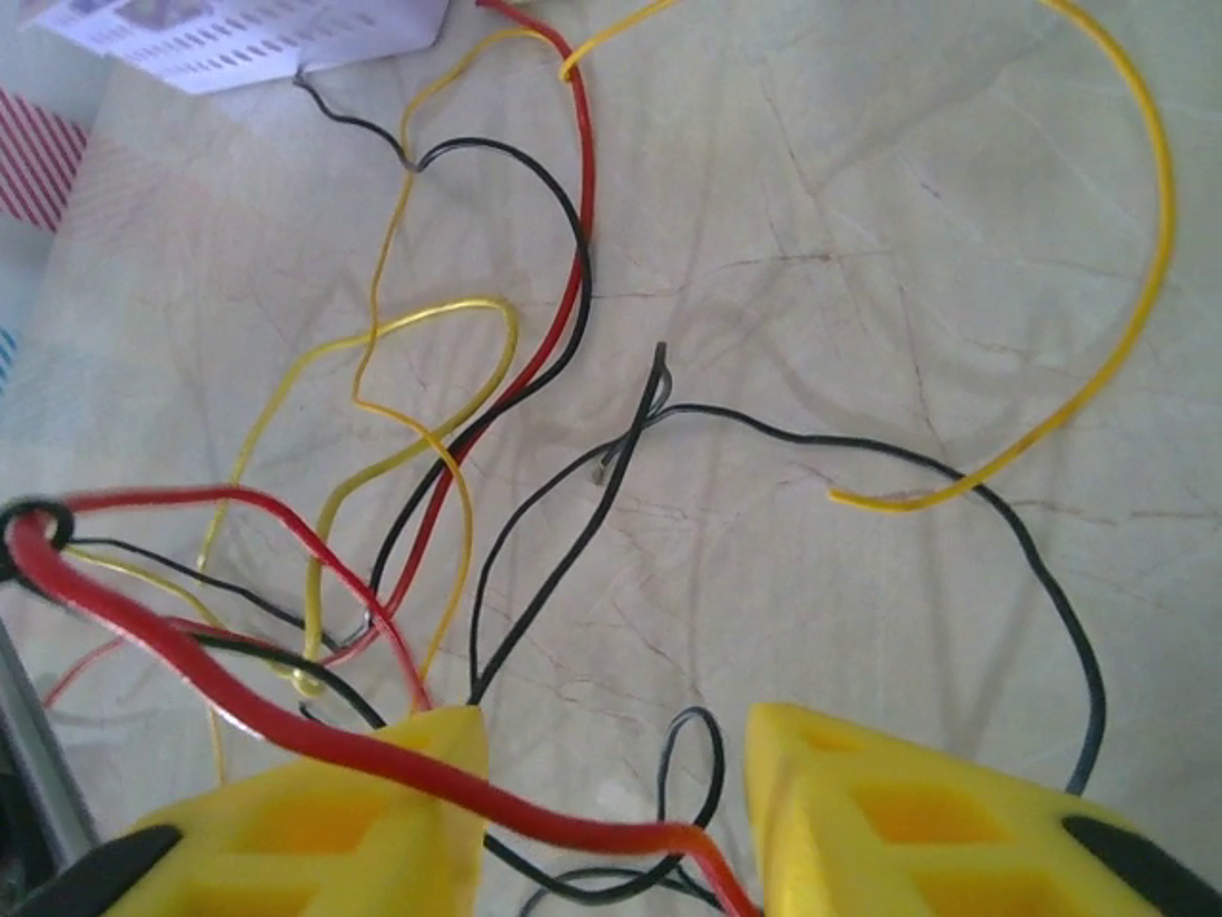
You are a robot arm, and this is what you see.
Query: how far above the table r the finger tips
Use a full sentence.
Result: To bring its tips level with the table, the hand must descend 6.2 cm.
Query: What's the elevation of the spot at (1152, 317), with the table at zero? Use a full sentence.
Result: Measured up from the table, the spot at (1152, 317) is at 0.0 cm.
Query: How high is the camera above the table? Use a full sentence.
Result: The lens's height over the table is 14.1 cm.
